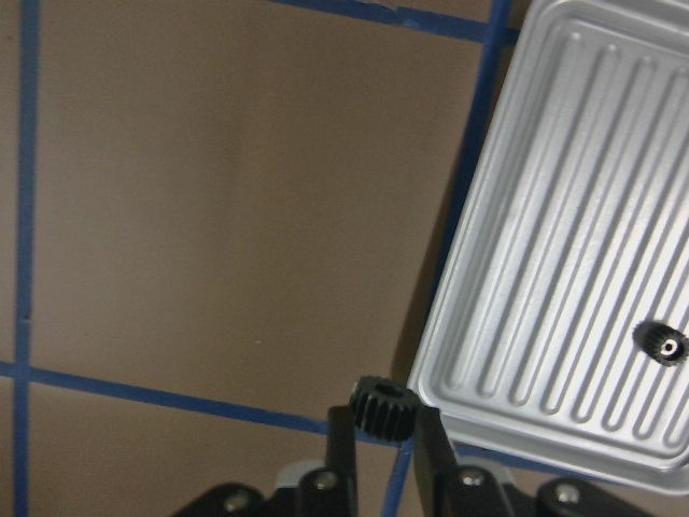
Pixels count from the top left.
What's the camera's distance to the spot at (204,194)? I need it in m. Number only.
0.279

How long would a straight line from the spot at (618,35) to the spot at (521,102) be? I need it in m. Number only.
0.058

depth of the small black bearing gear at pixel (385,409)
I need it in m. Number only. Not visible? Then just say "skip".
0.147

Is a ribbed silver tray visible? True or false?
True.

